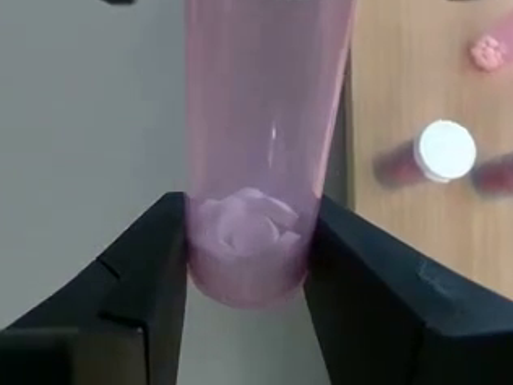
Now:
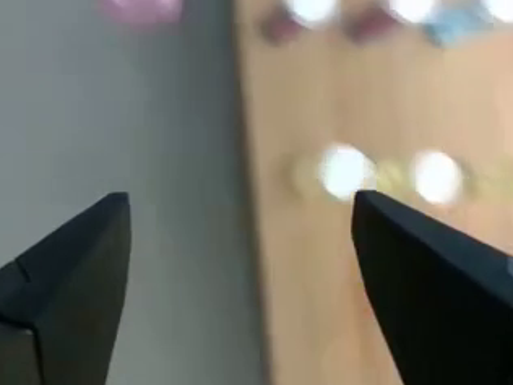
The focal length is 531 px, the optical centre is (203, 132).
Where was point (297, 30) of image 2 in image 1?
[424, 180]
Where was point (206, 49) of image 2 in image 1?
hidden
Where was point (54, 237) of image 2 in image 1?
on the gripper
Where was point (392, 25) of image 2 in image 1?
out of view
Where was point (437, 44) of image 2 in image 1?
out of view
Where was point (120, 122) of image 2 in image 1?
hidden
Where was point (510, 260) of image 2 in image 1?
on the gripper
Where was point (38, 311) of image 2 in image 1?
on the gripper
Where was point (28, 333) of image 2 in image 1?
on the gripper
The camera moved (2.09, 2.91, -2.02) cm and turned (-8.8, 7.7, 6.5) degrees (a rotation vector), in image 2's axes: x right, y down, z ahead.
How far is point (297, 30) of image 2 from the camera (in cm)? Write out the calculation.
Match in image 1: (424, 180)
Lens distortion: small
Corrected for the turn = (424, 180) rotated by (8.8, -7.7, -6.5) degrees = (344, 78)
Parallax in y = 78 - 30 = 48 px
Pixels from centre = 78 - 132 = -54 px
Depth = (focal length * move down - pixels from centre * move ahead) / parallax = (531 * 2.91 - (-54) * (-2.02)) / 48 = (1545.21 - 109.08) / 48 = 1436.13 / 48 = 29.9 cm
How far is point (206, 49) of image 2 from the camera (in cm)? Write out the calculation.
Match in image 1: hidden, so can't triangulate
Estimated depth: about 36.5 cm
